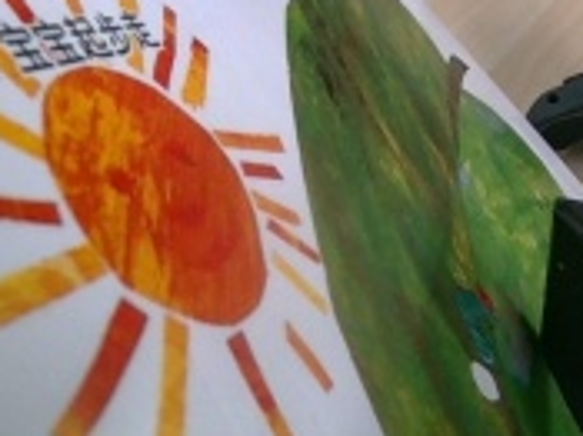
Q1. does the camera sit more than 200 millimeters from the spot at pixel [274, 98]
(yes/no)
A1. No

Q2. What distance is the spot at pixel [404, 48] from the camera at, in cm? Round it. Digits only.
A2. 16

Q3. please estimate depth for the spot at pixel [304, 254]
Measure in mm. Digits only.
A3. 88

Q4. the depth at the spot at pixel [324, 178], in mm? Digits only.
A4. 101

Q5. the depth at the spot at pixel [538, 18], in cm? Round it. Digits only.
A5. 26

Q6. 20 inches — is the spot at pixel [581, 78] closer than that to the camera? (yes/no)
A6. Yes

